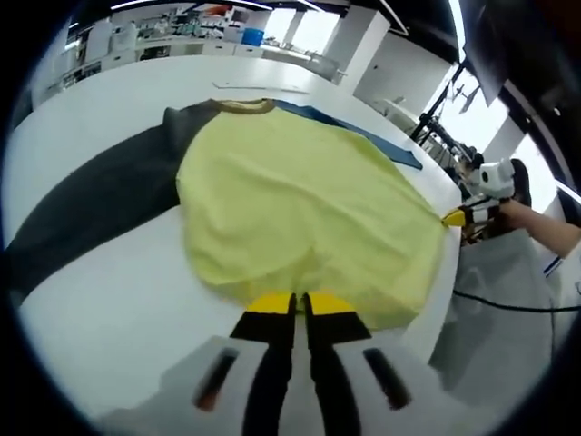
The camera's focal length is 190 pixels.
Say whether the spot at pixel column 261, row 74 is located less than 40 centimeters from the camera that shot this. no
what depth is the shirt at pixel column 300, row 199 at approximately 19.3 centimeters
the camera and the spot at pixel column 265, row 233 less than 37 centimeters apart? yes
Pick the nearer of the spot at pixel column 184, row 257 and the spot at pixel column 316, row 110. the spot at pixel column 184, row 257
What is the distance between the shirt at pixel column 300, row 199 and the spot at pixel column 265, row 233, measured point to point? approximately 5.6 centimeters
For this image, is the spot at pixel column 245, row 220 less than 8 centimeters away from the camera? no
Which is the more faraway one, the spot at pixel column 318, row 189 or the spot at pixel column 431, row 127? the spot at pixel column 431, row 127
